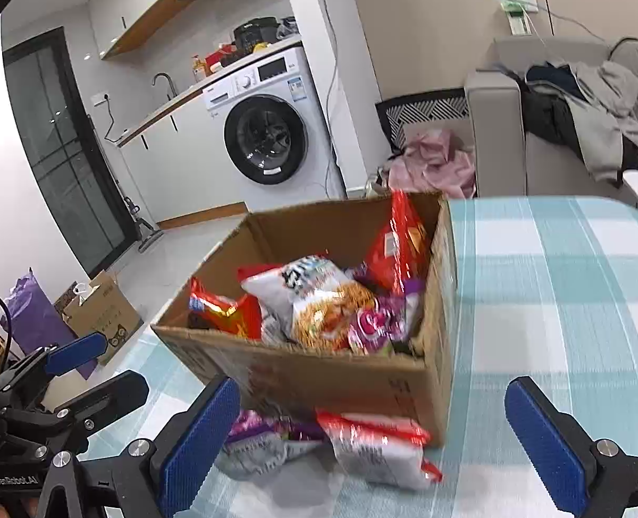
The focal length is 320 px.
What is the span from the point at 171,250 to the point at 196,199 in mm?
436

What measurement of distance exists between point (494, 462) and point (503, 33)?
2.136 m

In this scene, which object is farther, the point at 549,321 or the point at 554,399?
the point at 549,321

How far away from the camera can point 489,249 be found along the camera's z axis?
1.152ft

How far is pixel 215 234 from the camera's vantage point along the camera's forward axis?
2187mm

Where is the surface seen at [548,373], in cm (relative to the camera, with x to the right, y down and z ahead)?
(18.2, 9.0, 19.9)

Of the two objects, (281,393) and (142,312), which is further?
(142,312)

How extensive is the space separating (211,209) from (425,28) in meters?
1.958

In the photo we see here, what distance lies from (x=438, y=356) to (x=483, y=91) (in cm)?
117.3

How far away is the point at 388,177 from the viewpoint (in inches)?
57.26

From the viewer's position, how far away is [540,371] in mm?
203

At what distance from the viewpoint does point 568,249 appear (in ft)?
0.989

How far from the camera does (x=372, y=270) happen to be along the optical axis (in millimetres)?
260

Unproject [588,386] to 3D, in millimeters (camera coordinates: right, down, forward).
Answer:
(207, 96, 171)

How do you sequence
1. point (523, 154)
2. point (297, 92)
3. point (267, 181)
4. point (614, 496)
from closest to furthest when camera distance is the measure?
1. point (614, 496)
2. point (523, 154)
3. point (297, 92)
4. point (267, 181)

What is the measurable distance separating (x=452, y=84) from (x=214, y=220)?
6.454ft

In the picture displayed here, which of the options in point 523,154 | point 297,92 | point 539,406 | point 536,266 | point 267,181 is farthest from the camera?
point 267,181

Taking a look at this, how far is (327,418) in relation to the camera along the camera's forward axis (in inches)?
7.02

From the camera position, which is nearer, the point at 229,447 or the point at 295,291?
the point at 229,447

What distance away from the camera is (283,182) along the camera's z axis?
6.034 ft

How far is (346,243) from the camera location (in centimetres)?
32.5

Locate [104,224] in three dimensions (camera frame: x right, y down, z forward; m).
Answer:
(-1.948, -0.351, 2.437)

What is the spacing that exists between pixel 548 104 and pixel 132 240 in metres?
3.187
